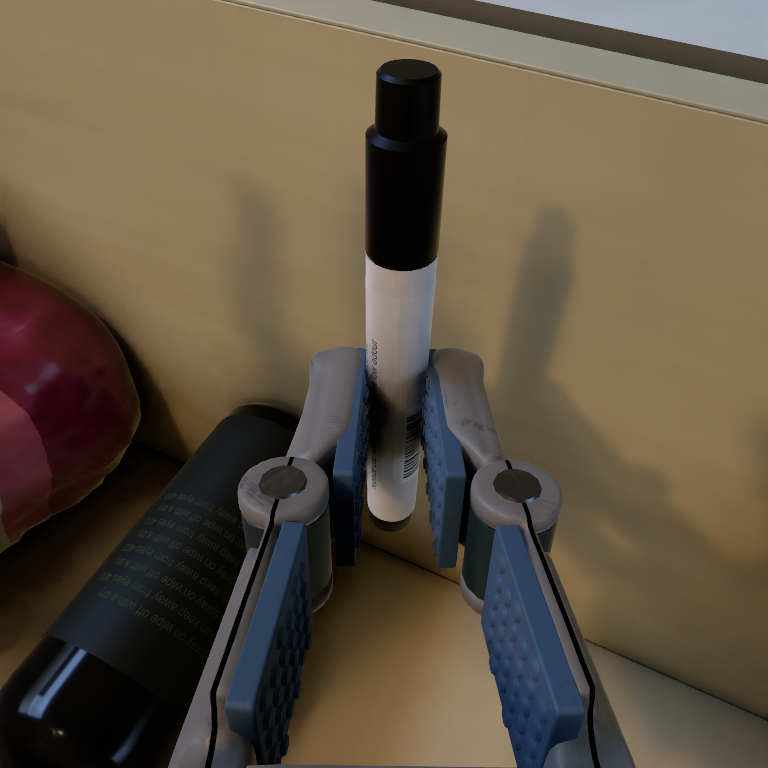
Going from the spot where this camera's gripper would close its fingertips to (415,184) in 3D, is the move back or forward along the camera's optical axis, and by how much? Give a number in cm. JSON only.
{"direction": "back", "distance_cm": 3.6}

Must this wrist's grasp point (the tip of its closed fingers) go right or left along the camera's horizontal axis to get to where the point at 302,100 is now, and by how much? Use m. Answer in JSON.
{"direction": "left", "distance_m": 0.024}

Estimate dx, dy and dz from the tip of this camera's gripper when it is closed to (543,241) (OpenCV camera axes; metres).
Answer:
(0.040, -0.047, 0.027)

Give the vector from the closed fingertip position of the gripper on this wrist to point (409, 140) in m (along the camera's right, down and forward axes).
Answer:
(0.001, -0.048, -0.040)

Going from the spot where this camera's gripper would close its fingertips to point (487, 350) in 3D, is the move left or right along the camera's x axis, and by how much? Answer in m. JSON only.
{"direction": "right", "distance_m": 0.030}

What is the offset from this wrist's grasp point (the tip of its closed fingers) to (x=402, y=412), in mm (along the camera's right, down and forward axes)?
(1, -3, 3)

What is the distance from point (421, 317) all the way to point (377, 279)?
0.012 metres

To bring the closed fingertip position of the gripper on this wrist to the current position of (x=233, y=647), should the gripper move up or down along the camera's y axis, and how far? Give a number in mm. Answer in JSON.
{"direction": "down", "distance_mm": 23}

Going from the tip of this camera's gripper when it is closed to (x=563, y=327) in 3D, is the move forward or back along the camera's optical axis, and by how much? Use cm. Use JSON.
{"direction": "forward", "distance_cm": 4.3}

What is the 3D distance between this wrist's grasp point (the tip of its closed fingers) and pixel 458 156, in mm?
73

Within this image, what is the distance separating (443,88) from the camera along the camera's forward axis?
14.8 centimetres

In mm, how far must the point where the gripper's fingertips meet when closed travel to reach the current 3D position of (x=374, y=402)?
8

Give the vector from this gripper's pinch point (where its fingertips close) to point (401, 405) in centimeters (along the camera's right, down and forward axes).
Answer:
(0.1, -0.5, 0.1)

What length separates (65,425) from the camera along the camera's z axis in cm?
26.4

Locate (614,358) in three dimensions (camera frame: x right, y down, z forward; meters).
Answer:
(0.067, -0.007, 0.179)

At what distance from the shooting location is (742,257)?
14.5cm

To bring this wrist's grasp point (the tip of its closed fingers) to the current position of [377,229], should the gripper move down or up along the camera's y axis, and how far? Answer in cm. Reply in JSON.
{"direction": "up", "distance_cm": 3.7}

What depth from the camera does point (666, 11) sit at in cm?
16.3

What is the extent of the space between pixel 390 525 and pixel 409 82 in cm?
11.7
